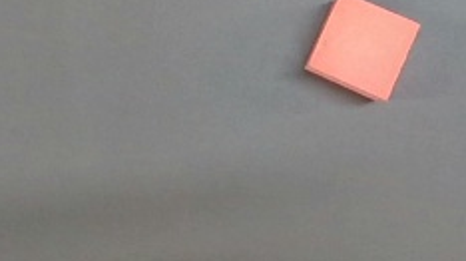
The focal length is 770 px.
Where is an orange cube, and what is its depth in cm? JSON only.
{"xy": [363, 46], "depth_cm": 55.0}
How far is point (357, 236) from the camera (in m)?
0.61
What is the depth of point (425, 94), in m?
0.61
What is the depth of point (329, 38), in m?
0.55
